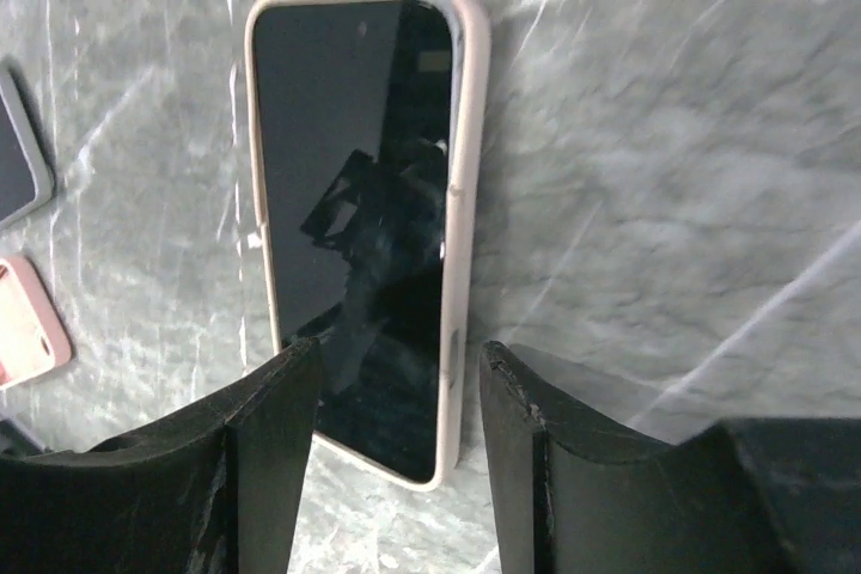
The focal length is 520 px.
The axial distance from the jaws to the empty pink case at column 13, row 336 is thirteen centimetres.
I need to move sideways to line up with the empty pink case at column 13, row 336, and the move is thirty centimetres left.
